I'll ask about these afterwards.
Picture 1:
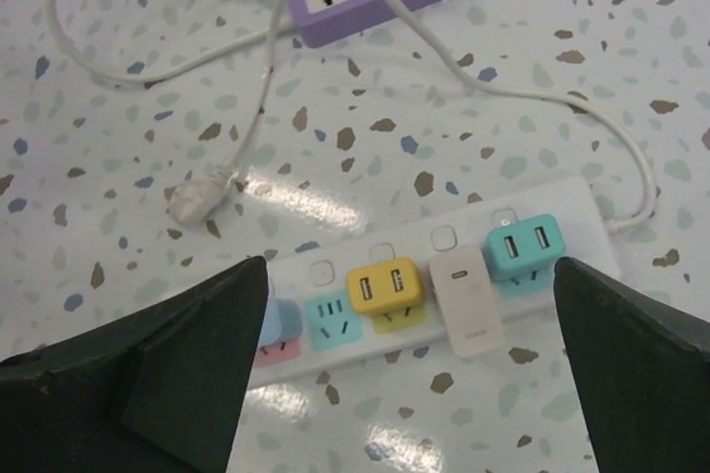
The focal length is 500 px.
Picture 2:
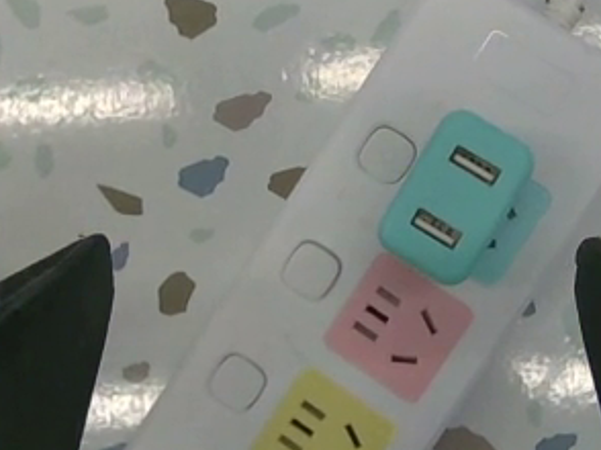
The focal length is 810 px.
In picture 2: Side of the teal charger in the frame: right.
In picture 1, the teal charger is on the right.
